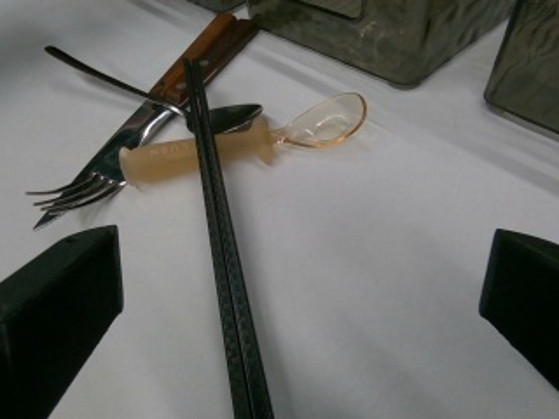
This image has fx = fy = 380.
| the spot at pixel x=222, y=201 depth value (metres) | 0.169 |
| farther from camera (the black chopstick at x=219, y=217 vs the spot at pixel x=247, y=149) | spot at pixel x=247, y=149 |
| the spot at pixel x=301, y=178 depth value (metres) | 0.189 |
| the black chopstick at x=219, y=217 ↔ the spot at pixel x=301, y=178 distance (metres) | 0.048 |
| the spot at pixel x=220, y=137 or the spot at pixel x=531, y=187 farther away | spot at pixel x=220, y=137 |
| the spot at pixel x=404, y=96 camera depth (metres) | 0.215 |
